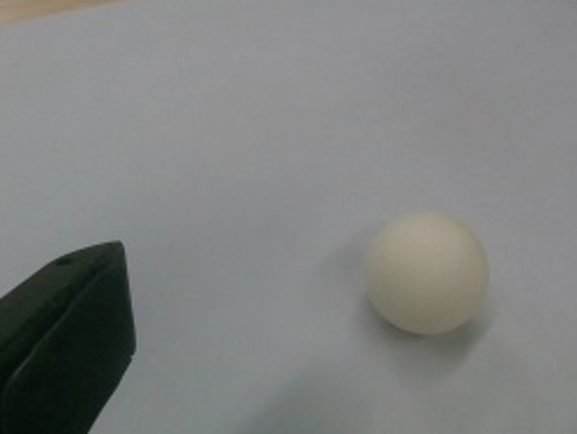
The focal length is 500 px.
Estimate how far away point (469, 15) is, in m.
0.375
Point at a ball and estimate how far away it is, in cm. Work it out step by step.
Location: (425, 271)
Edges: (365, 274), (488, 274)
Apparent span = 488 - 365 = 123 px
True span ≈ 3.8 cm
Depth = focal length × true span / apparent span = 500 × 3.8 / 123 = 15.4 cm
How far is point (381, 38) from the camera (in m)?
0.332
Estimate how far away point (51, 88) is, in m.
0.254
